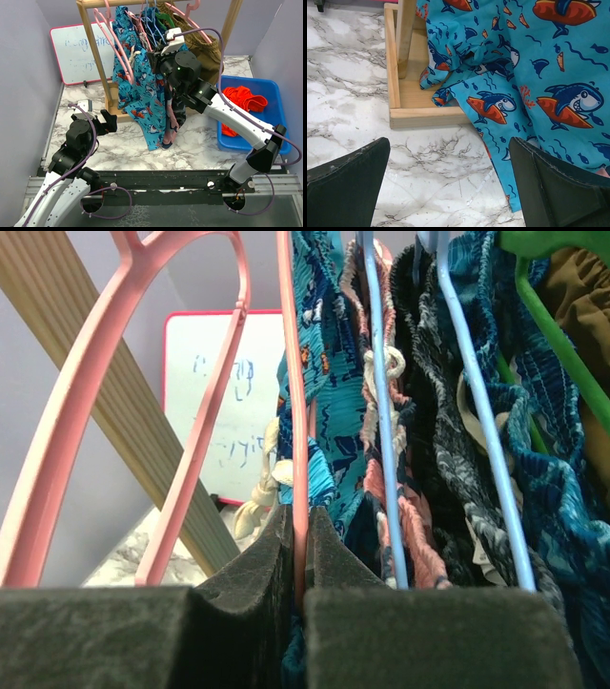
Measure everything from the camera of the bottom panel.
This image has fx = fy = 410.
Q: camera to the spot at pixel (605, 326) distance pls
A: 8.0 in
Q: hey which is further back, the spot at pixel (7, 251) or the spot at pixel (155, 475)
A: the spot at pixel (155, 475)
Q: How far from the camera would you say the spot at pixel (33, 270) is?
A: 9.1 in
